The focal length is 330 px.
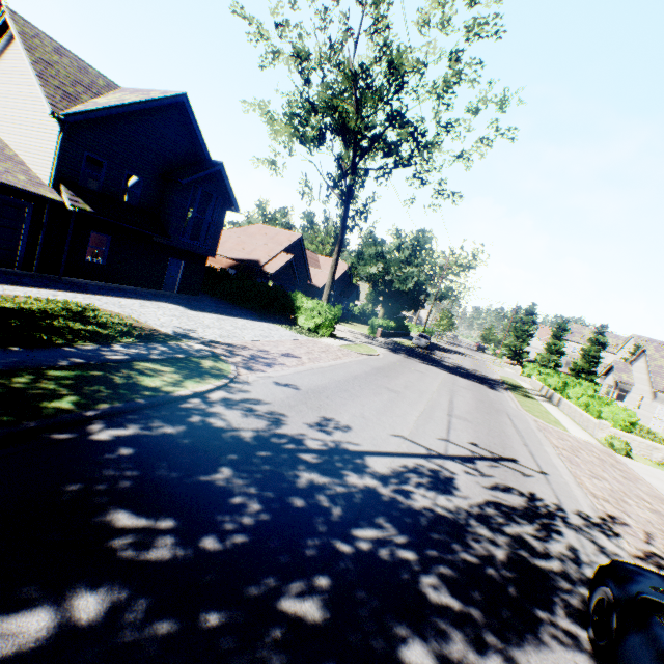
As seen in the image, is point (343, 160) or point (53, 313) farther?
point (343, 160)

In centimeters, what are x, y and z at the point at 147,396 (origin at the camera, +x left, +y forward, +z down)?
(368, 664, 130)

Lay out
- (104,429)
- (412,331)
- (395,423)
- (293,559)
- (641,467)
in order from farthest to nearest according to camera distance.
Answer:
(412,331)
(641,467)
(395,423)
(104,429)
(293,559)

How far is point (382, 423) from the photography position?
31.1 ft

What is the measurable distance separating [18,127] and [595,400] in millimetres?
33818

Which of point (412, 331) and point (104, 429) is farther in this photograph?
point (412, 331)

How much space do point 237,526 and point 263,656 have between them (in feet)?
4.91

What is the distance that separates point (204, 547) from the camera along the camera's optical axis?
12.3ft

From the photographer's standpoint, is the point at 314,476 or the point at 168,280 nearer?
the point at 314,476

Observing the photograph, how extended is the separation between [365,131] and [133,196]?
19.5 metres

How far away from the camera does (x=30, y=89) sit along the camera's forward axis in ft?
50.6

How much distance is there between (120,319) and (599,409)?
2444 centimetres

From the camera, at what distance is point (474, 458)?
9.05 meters

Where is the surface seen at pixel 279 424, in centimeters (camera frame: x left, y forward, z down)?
(118, 745, 208)

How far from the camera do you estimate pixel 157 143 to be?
60.5ft

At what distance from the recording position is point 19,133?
15773mm

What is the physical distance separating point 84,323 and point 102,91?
1604 cm

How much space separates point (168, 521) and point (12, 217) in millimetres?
17035

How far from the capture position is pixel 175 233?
1998cm

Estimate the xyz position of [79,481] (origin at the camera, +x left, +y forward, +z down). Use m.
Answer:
(3.15, 4.14, 1.87)

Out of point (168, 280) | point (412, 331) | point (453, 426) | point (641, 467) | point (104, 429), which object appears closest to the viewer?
point (104, 429)

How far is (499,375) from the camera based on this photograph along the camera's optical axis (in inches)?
1374

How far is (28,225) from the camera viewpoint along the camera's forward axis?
48.1ft
